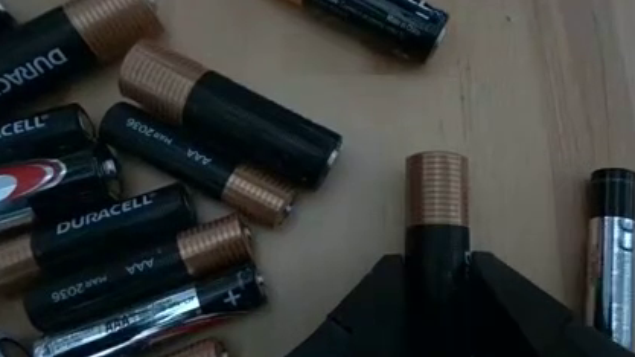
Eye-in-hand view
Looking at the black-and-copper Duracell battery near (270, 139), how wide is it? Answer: 1.4 cm.
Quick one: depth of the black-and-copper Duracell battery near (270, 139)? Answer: 10.5 cm.
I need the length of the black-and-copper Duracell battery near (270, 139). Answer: 4.9 cm.
